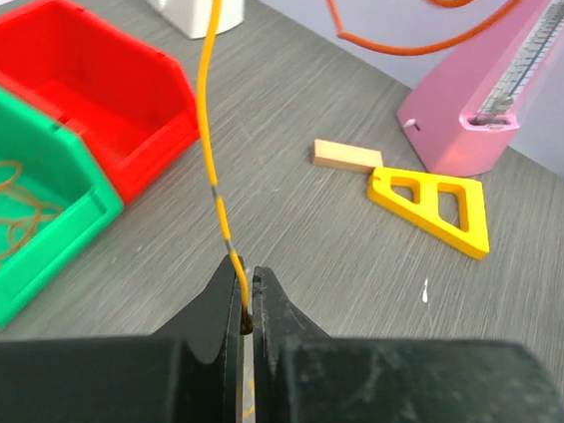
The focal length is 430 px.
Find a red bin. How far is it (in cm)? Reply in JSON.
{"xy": [86, 72], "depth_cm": 42.4}
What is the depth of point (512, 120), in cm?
45.6
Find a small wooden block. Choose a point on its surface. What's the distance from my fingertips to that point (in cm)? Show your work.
Where the fingertips would meet: at (249, 276), depth ≈ 14.9 cm
Small wooden block: at (336, 156), depth ≈ 44.8 cm
Ahead = object depth - fingertip depth = 44.8 - 14.9 = 29.9 cm
Right of the fingertips ≈ 8.4 cm
Down from the fingertips ≈ -8.8 cm
Straight-line distance = √(ahead² + right² + down²) = √(29.9² + 8.4² + (-8.8)²) = 32.3 cm
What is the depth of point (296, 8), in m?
0.611
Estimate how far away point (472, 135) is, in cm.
44.3
